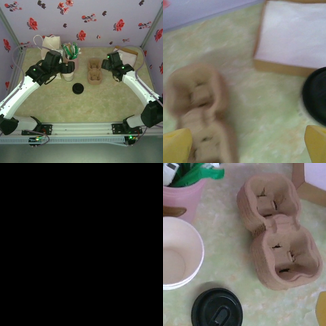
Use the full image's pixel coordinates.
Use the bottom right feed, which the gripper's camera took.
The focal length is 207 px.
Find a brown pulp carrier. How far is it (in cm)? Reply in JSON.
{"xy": [279, 239], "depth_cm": 37.7}
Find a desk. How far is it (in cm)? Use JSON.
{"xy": [221, 219], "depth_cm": 45.0}
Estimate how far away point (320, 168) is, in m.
0.55
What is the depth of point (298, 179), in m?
0.51
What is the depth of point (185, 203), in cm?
32.0
